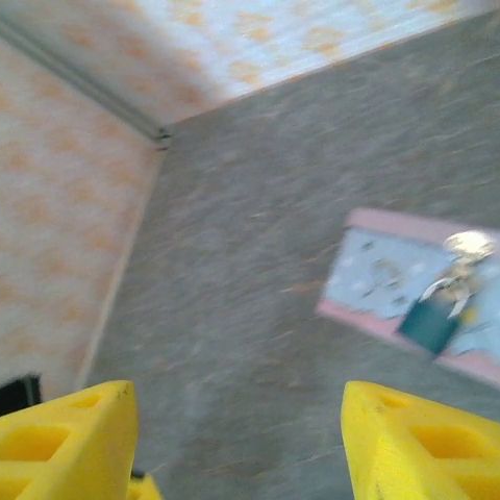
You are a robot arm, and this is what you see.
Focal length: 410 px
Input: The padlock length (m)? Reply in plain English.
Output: In real life, the padlock is about 0.041 m long.
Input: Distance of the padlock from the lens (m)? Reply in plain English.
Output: Along the camera's viewing axis, the padlock is 0.218 m out.
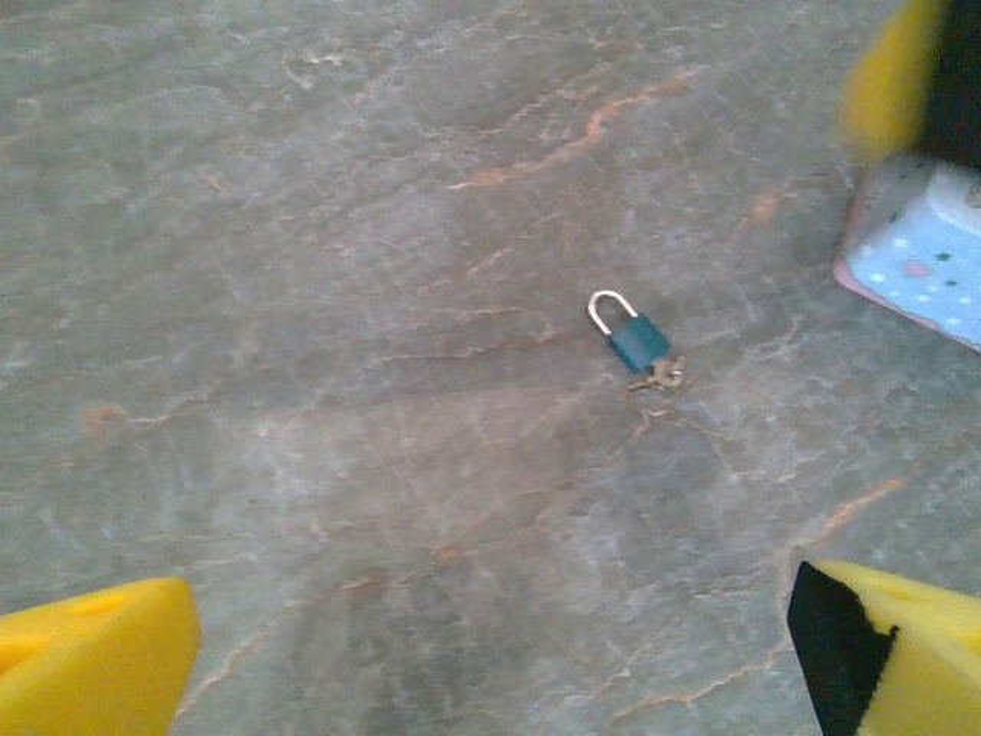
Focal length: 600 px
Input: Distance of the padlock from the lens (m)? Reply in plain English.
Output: Along the camera's viewing axis, the padlock is 0.315 m out.
